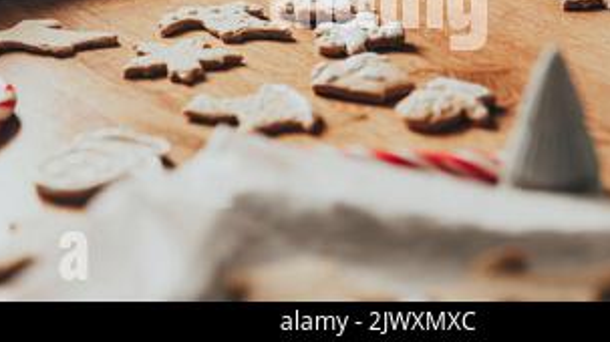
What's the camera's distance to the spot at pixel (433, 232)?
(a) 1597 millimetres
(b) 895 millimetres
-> b
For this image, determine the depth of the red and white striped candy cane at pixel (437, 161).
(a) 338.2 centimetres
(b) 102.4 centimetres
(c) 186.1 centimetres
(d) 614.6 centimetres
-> b
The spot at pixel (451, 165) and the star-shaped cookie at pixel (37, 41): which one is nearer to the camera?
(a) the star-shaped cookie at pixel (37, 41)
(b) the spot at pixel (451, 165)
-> b
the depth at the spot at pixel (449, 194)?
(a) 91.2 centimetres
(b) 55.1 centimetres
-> a
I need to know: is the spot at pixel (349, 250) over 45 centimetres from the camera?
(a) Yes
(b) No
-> a
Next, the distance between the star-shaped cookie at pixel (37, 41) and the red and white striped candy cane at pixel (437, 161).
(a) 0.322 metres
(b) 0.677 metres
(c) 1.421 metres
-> a
